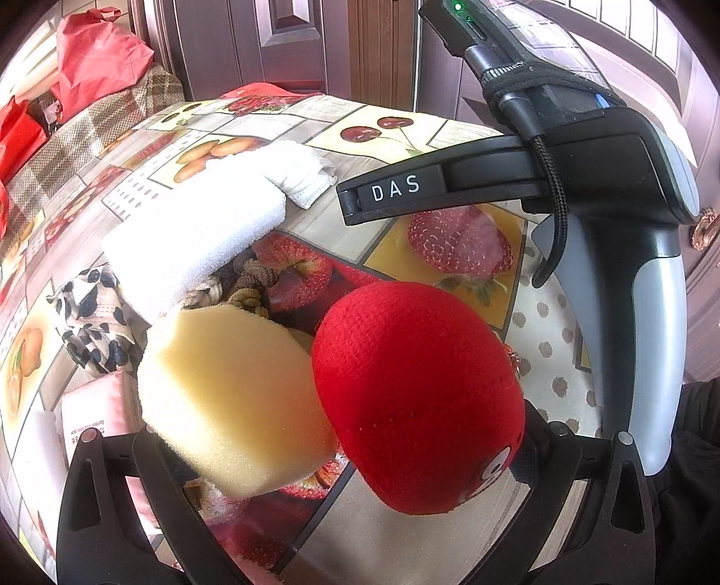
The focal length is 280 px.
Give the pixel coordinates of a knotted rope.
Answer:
[247,283]

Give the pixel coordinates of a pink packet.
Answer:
[90, 413]

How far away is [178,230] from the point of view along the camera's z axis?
0.103m

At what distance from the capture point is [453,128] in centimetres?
24.1

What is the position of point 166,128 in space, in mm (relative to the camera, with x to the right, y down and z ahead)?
(-317, -277, 320)

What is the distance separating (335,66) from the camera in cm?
46.9

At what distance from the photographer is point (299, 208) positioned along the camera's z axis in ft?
0.568

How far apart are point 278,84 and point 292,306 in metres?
0.763

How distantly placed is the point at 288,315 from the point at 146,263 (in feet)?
0.235

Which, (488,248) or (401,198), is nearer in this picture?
(401,198)

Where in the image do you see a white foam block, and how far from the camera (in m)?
(194, 234), 0.105 m

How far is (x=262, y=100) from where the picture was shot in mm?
327

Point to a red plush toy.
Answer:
[418,396]

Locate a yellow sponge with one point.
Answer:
(234, 400)

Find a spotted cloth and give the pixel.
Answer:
[90,315]

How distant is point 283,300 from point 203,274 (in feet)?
0.137

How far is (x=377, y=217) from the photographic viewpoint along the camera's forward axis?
10.8 centimetres

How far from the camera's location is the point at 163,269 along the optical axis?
95 mm

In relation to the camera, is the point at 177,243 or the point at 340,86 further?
the point at 340,86

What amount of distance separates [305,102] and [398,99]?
173 mm

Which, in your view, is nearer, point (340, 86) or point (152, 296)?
point (152, 296)

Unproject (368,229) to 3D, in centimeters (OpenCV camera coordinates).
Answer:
(0.7, -3.8, 16.0)

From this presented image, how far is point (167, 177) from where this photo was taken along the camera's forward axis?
223mm
